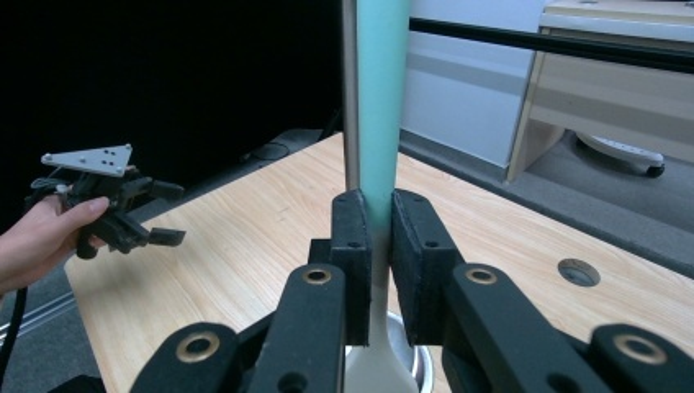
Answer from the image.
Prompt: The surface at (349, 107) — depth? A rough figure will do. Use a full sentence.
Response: From the viewpoint of this photo, the surface at (349, 107) is 0.21 m away.

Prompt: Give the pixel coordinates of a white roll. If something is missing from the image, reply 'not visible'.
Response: not visible

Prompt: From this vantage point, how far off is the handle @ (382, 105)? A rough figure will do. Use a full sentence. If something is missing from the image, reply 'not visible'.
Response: The handle @ (382, 105) appears at a camera distance of 0.08 m.

